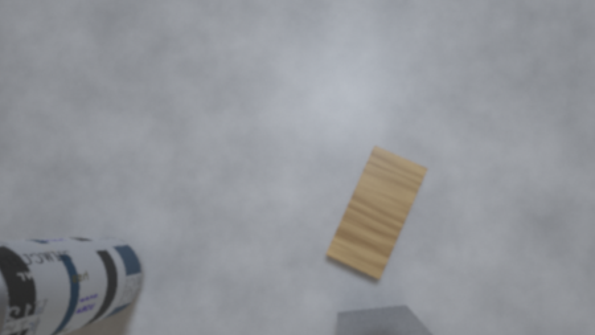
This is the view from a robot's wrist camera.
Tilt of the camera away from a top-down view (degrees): 12°
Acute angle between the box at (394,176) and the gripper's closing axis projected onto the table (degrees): 67°
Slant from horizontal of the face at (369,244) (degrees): 0°
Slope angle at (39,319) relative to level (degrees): 90°
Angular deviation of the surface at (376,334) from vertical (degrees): 0°
